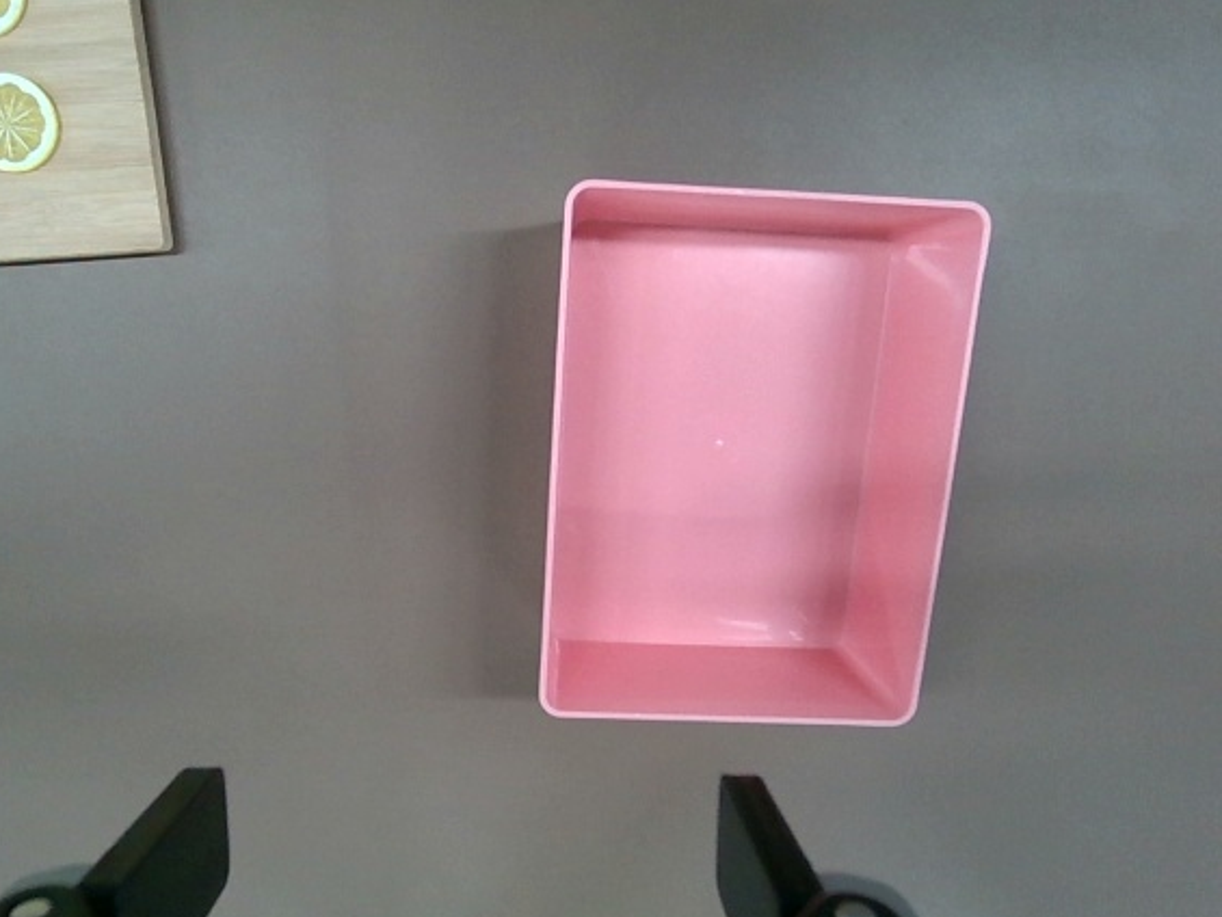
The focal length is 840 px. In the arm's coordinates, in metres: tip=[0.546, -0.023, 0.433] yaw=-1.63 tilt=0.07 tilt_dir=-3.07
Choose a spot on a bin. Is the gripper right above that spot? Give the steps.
Bin: at (920, 461)
Spot straight below the gripper: (508, 457)
Gap right in the picture ≈ 0.258 m
Gap up in the picture ≈ 0.005 m
Picture right, in the arm's axes = (cos(yaw), sin(yaw)) = (cos(-1.63), sin(-1.63)) = (-0.059, -0.998)
Picture up, in the arm's axes = (-sin(yaw), cos(yaw)) = (0.998, -0.059)
Move = gap right × picture right + gap up × picture up = 0.258 × (-0.059, -0.998) + 0.005 × (0.998, -0.059) = (-0.010, -0.258) m
New position = tip + move = (0.546, -0.023) + (-0.010, -0.258) = (0.536, -0.281) m
Distance to move = √((-0.010)² + (-0.258)²) = 0.258 m
Lined up (within 0.02 m)? 0.258 ≥ 0.02, so no
